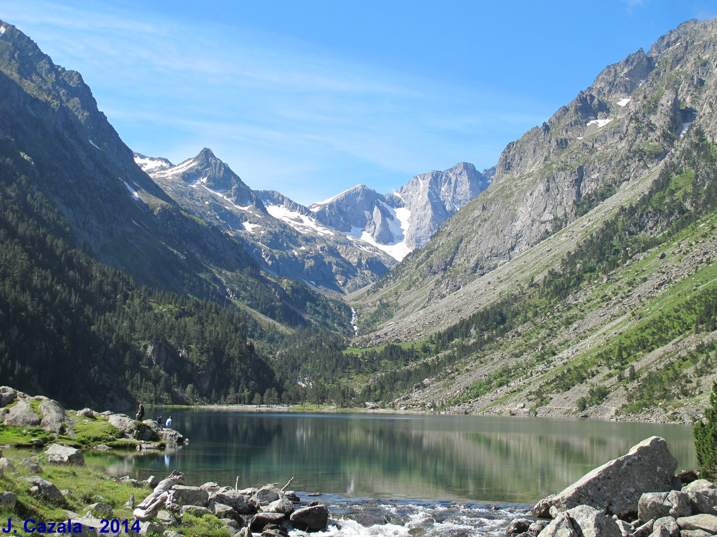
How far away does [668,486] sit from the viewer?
37.8 meters

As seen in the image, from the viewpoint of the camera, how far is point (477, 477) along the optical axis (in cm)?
5856

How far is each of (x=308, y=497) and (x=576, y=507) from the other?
2257 centimetres

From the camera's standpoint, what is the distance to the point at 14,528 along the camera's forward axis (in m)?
19.0

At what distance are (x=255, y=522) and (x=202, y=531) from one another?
7838 millimetres

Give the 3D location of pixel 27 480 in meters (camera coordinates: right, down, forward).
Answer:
(-14.90, 9.53, 24.69)

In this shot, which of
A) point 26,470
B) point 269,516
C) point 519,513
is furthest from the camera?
point 519,513

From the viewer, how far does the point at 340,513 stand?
41469mm

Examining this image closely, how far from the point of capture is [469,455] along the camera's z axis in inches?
3017

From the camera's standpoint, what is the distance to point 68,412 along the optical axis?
72.2m

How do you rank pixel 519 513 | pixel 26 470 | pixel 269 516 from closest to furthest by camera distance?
1. pixel 26 470
2. pixel 269 516
3. pixel 519 513

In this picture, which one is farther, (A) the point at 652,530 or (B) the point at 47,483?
(A) the point at 652,530

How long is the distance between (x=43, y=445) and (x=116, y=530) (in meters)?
36.1

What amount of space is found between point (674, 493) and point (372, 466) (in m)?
37.6

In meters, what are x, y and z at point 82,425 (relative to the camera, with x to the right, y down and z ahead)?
(-33.16, 18.96, 66.00)

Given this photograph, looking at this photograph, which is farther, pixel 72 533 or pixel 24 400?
pixel 24 400

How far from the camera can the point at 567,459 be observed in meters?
69.4

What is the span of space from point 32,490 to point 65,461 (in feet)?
50.0

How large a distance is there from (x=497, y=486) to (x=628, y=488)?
18.9 m

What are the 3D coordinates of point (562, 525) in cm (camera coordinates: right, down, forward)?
(1098, 1387, 2959)

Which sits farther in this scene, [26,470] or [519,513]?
[519,513]

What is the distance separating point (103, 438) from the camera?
64.4 meters

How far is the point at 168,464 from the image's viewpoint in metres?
56.8
